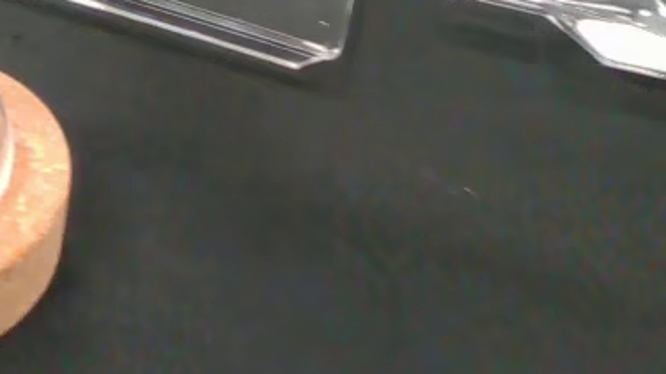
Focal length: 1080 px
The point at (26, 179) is 1.2 inches above the table.
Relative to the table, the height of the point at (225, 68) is 0.0 inches.
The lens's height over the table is 9.5 inches.
